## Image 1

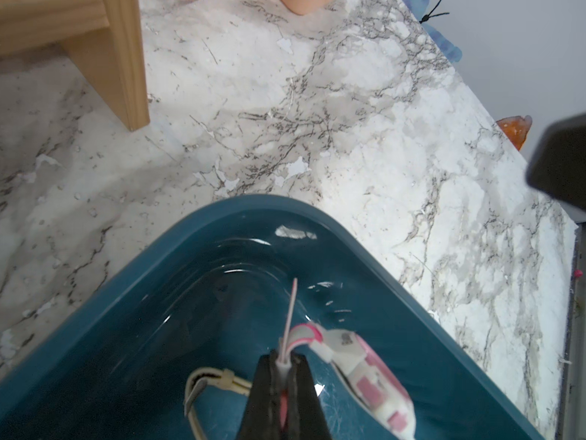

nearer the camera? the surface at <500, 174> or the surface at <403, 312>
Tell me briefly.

It looks like the surface at <403, 312> is nearer.

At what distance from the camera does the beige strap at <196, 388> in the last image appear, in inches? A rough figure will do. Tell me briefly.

The depth is 4 inches.

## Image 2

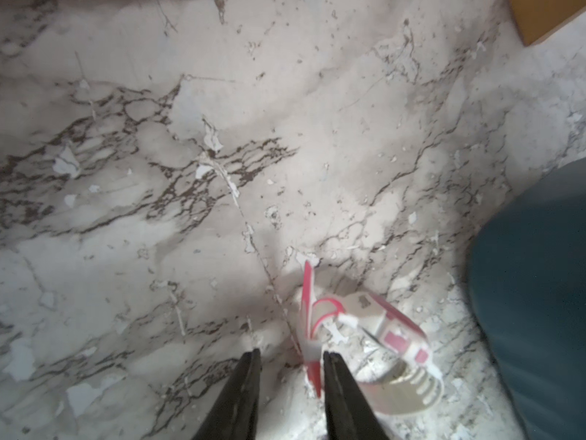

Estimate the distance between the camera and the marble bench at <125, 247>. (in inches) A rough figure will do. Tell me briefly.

Approximately 4 inches.

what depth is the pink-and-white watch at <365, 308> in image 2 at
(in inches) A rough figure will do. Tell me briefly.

Maybe 4 inches.

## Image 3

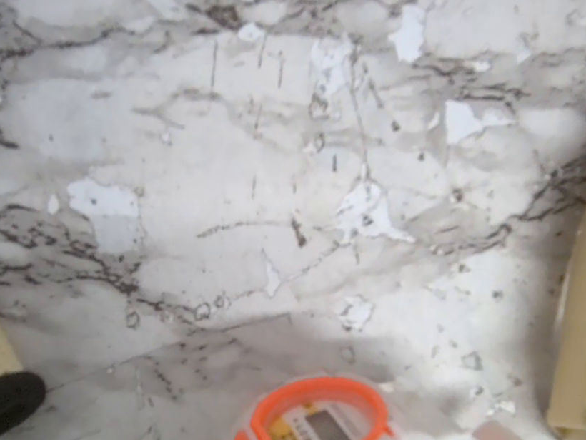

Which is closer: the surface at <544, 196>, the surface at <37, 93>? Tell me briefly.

I'd say the surface at <37, 93>.

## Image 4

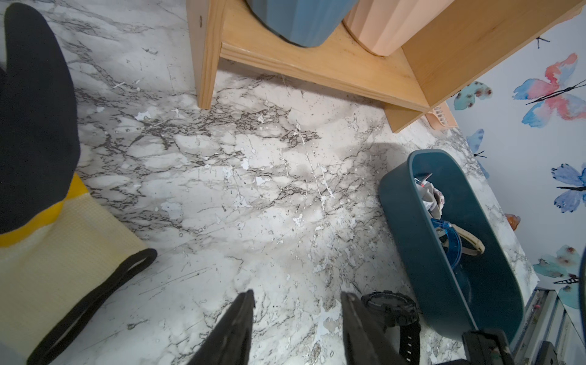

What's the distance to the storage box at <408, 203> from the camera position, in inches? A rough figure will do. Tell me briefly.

Close to 10 inches.

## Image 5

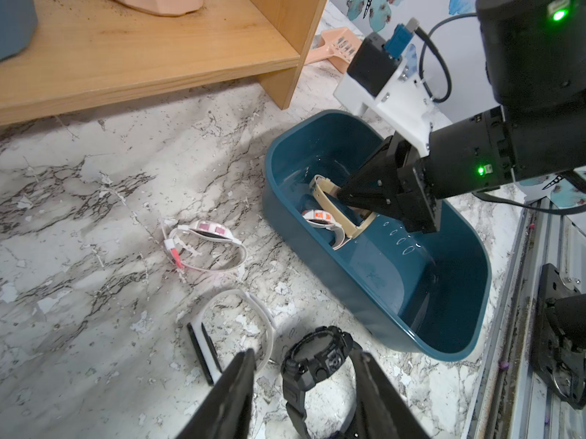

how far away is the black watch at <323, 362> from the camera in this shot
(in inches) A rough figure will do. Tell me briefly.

It's roughly 7 inches from the lens.

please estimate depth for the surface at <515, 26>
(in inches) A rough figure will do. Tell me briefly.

Somewhere near 4 inches.

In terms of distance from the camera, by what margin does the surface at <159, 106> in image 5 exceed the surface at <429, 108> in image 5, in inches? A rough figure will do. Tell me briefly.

Approximately 4 inches.

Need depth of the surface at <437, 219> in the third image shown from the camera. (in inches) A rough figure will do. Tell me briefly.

It's about 5 inches away.

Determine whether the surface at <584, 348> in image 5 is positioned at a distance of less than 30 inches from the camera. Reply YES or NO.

YES

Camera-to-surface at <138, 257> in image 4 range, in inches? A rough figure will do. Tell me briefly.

Looks like 6 inches.

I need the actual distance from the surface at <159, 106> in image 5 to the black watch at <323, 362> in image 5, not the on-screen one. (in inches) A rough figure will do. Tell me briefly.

About 11 inches.

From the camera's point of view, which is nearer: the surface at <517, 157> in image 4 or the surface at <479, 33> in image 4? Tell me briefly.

The surface at <479, 33> in image 4, it seems.

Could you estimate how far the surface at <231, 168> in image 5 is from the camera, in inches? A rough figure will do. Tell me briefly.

That's 11 inches.

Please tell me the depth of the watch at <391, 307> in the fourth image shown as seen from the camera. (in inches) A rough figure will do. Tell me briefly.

Approximately 8 inches.

